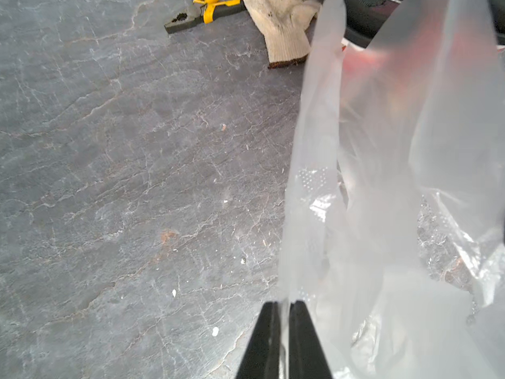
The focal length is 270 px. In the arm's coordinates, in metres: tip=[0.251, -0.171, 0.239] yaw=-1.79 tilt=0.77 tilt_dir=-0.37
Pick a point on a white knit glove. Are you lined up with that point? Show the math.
White knit glove: pixel (280, 13)
Going straight down, the gripper lands at: (252, 271)
Offset right in the picture: about 0.029 m
Offset up in the picture: about 0.329 m
Picture right, in the arm's axes = (cos(yaw), sin(yaw)) = (cos(-1.79), sin(-1.79)) = (-0.217, -0.976)
Picture up, in the arm's axes = (-sin(yaw), cos(yaw)) = (0.976, -0.217)
Move = offset right * picture right + offset up * picture up = 0.029 * (-0.217, -0.976) + 0.329 * (0.976, -0.217) = (0.315, -0.100) m
Target = tip + move = (0.251, -0.171) + (0.315, -0.100) = (0.566, -0.271) m
Distance to move = sqrt(0.315^2 + (-0.100)^2) = 0.330 m
Lined up (within 0.02 m)? 0.330 >= 0.02, so no
